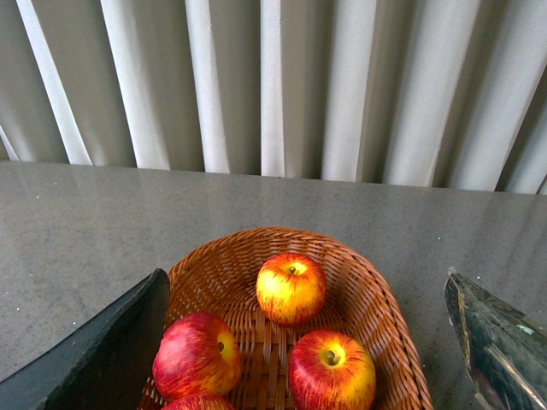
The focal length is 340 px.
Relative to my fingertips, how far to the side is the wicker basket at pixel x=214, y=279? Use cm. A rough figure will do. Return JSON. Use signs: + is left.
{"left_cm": 8}
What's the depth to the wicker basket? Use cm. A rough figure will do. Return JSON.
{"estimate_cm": 40}
